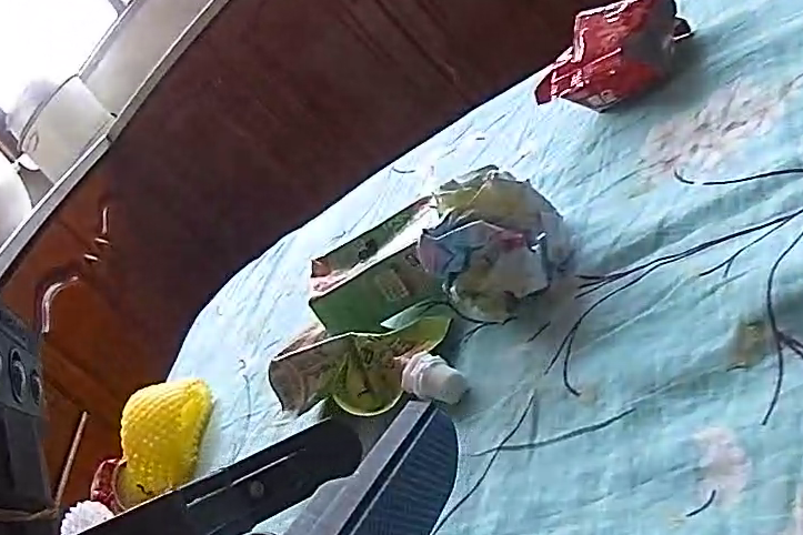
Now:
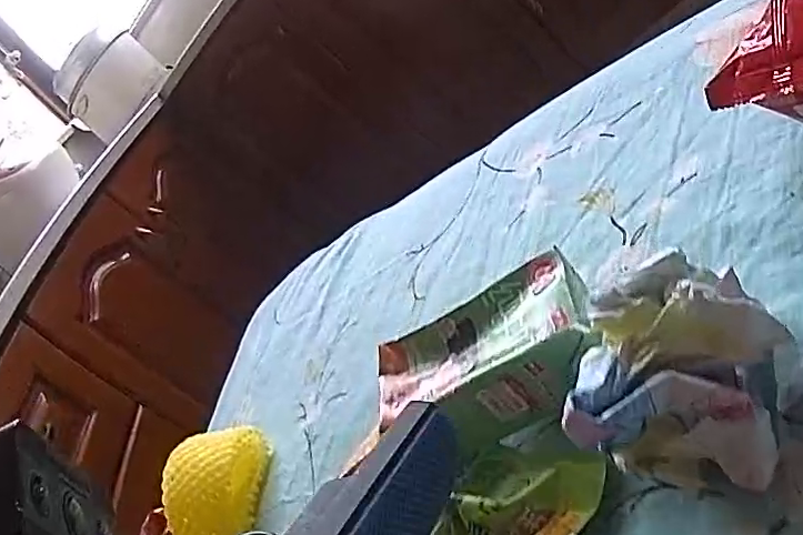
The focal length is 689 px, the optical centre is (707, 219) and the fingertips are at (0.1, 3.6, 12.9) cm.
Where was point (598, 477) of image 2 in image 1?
[445, 322]
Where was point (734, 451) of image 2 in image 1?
[515, 272]
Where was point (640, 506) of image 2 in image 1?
[470, 339]
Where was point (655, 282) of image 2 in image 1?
[478, 178]
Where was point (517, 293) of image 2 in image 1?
[406, 221]
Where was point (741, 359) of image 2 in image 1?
[522, 220]
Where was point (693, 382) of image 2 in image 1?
[491, 226]
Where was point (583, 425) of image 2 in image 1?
[428, 260]
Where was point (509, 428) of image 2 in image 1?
[395, 308]
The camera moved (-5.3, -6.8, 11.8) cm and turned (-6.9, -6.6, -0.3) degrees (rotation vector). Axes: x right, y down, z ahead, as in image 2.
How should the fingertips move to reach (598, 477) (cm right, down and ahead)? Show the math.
In image 1: (445, 322)
Lens distortion: significant, but it mostly cancels in the depth
Without the rotation = (445, 322) rotated by (6.9, 6.6, 0.3) degrees = (534, 235)
Shift in y = 235 - 477 = -242 px
Pixels from centre = 235 - 219 = 16 px
Depth = (focal length · move down - pixels from centre · move ahead) / shift = (689 · (-6.8) - 16 · 11.8) / (-242) = (-4685.2 - 188.8) / (-242) = -4874 / (-242) = 20.1 cm
Right of the camera ≈ -3.4 cm
Down from the camera ≈ 8.1 cm
From the fingertips = (right, down, depth) - fingertips = (-3.4, 8.1, 20.1) - (0.1, 3.6, 12.9) = (-3.5, 4.5, 7.2) cm
Is that point where the fingertips would close? no
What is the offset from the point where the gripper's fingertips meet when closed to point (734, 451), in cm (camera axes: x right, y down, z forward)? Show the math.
In image 1: (515, 272)
Lens distortion: small
Without the rotation = (515, 272) rotated by (6.9, 6.6, 0.3) degrees = (599, 188)
Shift in y = 188 - 451 = -263 px
Pixels from centre = 188 - 219 = -31 px
Depth = (focal length · move down - pixels from centre · move ahead) / shift = (689 · (-6.8) - (-31) · 11.8) / (-263) = (-4685.2 - (-365.8)) / (-263) = -4319.4 / (-263) = 16.4 cm
Right of the camera ≈ 0.7 cm
Down from the camera ≈ 5.8 cm
From the fingertips = (right, down, depth) - fingertips = (0.7, 5.8, 16.4) - (0.1, 3.6, 12.9) = (0.6, 2.2, 3.5) cm
Is that point where the fingertips would close? no
